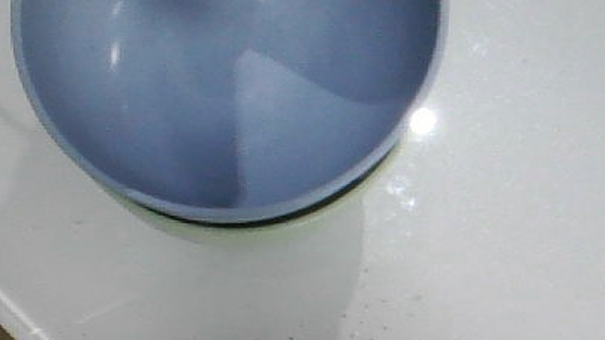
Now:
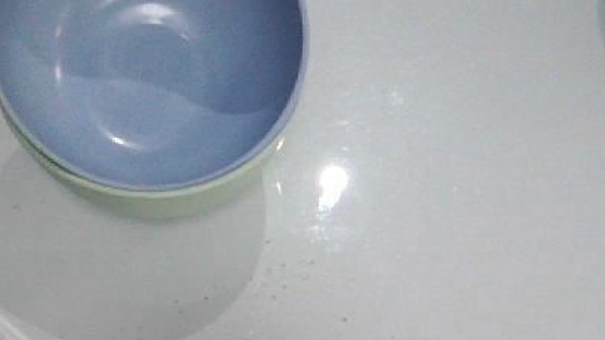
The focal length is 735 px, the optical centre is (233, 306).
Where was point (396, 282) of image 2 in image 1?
[519, 323]
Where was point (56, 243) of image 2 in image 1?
[122, 265]
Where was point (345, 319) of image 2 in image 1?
out of view
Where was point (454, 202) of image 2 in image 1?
[596, 224]
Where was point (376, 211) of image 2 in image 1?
[498, 234]
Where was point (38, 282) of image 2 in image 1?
[101, 311]
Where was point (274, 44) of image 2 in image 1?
[386, 35]
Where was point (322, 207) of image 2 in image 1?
[432, 227]
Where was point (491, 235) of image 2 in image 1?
out of view
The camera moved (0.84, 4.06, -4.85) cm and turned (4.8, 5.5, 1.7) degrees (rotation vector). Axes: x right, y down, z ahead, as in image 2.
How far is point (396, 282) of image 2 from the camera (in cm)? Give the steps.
In image 1: (519, 323)
Lens distortion: small
Corrected for the turn = (519, 323) rotated by (-4.8, -5.5, -1.7) degrees = (443, 376)
Parallax in y = 376 - 282 = 94 px
Pixels from centre = 376 - 306 = 70 px
Depth = (focal length * move down - pixels from centre * move ahead) / parallax = (735 * 4.06 - 70 * (-4.85)) / 94 = (2984.1 - (-339.5)) / 94 = 3323.6 / 94 = 35.4 cm
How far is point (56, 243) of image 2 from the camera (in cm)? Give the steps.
In image 1: (122, 265)
Lens distortion: small
Corrected for the turn = (122, 265) rotated by (-4.8, -5.5, -1.7) degrees = (48, 331)
Parallax in y = 331 - 243 = 88 px
Pixels from centre = 331 - 306 = 25 px
Depth = (focal length * move down - pixels from centre * move ahead) / parallax = (735 * 4.06 - 25 * (-4.85)) / 88 = (2984.1 - (-121.25)) / 88 = 3105.35 / 88 = 35.3 cm
